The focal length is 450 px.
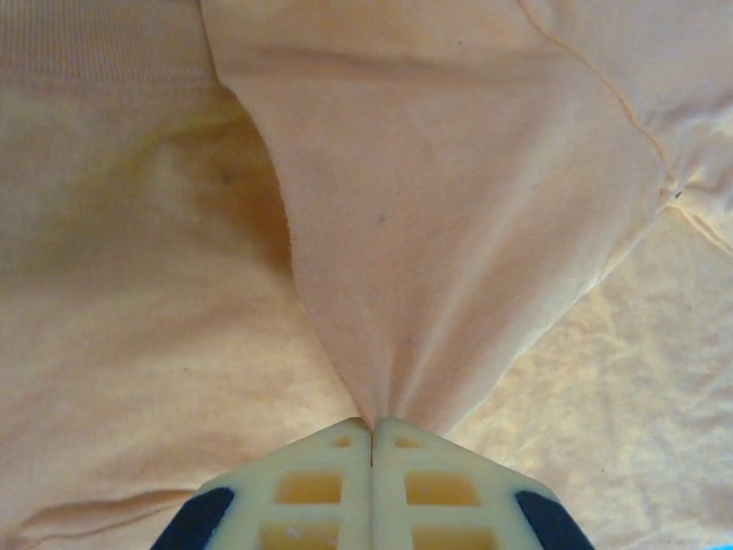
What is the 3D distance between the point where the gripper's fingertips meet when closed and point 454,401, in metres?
0.076

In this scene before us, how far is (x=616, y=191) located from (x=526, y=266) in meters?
0.057

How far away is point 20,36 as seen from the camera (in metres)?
0.105

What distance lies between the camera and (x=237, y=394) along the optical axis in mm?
145

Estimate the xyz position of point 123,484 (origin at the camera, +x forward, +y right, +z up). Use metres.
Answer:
(0.136, -0.074, -0.064)

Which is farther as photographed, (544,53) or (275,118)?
(544,53)

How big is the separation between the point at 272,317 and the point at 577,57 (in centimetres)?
15.0

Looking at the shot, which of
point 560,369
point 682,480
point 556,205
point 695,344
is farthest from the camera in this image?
point 682,480

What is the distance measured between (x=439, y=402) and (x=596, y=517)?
155 millimetres

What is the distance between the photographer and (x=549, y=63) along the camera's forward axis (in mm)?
165

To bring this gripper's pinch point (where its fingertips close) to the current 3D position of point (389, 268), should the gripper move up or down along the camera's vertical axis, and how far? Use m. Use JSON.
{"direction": "up", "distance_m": 0.032}

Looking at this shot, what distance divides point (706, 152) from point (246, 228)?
0.210 m

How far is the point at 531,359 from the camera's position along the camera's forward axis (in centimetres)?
19.6

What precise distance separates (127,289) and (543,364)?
168mm

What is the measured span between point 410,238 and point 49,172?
105mm

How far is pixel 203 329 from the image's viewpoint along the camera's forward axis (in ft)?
0.447

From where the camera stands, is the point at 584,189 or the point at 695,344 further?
the point at 695,344

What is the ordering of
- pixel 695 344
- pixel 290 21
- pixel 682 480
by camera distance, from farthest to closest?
1. pixel 682 480
2. pixel 695 344
3. pixel 290 21

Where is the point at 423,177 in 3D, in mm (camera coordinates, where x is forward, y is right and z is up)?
(153, 19, 33)

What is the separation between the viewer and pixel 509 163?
0.164m

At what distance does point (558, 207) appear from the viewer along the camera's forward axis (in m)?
0.181

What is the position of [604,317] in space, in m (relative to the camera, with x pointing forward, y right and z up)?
(0.210, 0.112, -0.020)

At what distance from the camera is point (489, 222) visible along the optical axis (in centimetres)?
16.6

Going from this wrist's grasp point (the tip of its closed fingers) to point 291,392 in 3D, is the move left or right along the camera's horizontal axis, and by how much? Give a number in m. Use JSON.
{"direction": "left", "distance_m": 0.027}

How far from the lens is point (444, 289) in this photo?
159mm

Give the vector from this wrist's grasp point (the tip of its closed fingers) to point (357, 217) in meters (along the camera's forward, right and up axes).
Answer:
(0.052, -0.004, 0.049)

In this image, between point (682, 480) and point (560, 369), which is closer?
point (560, 369)
